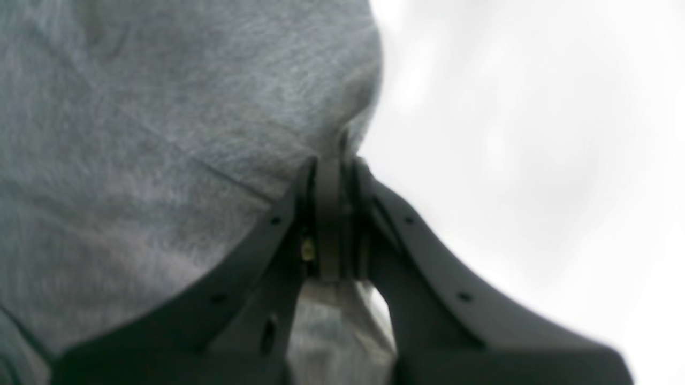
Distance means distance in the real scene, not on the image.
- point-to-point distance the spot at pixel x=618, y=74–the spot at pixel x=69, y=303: 31.5cm.
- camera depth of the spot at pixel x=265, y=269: 6.6cm.
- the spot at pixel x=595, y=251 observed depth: 16.9cm.
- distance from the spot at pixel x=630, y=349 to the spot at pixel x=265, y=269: 22.9cm.
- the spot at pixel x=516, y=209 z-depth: 16.8cm.
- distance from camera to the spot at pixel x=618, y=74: 16.8cm.
